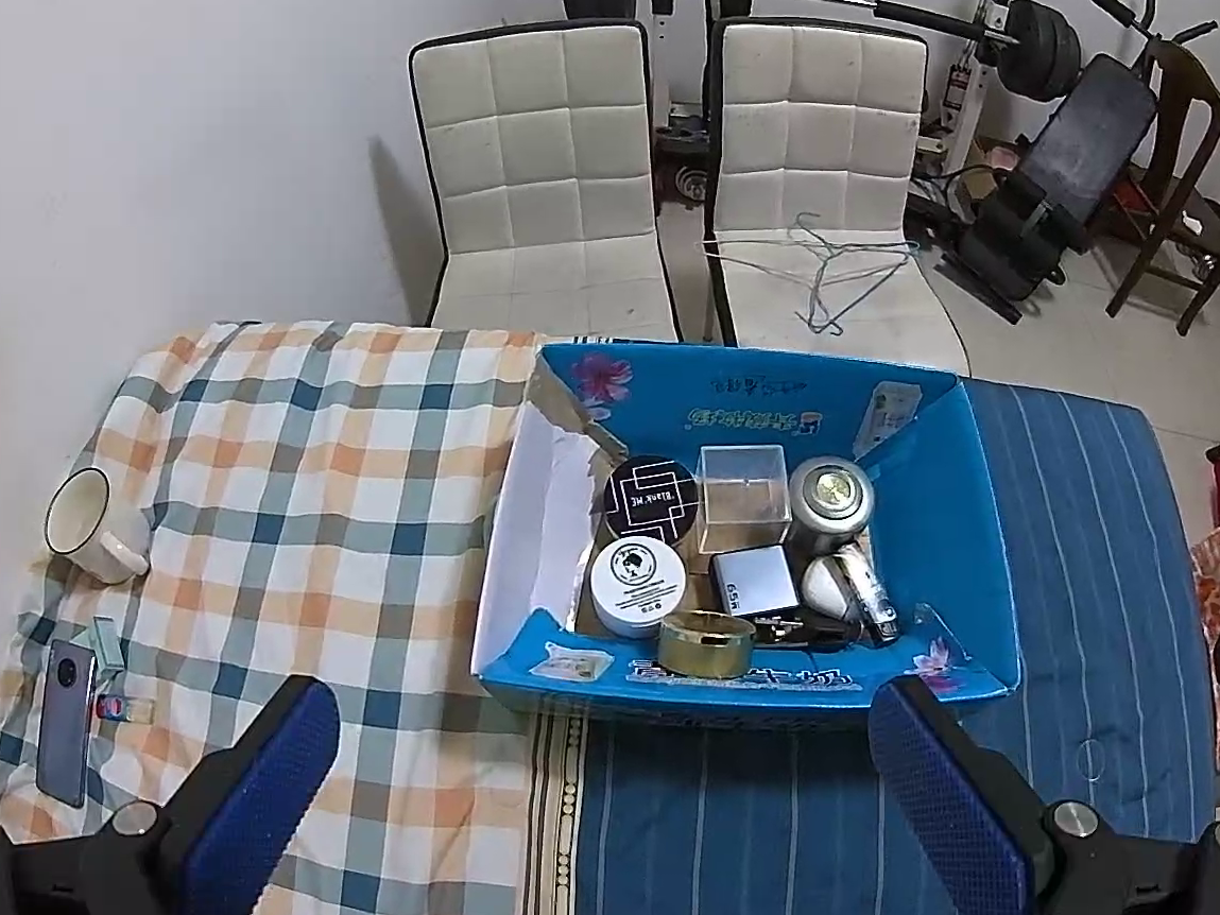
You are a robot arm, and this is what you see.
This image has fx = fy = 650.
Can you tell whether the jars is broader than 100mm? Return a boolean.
False

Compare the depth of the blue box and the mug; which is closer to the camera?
The blue box is in front.

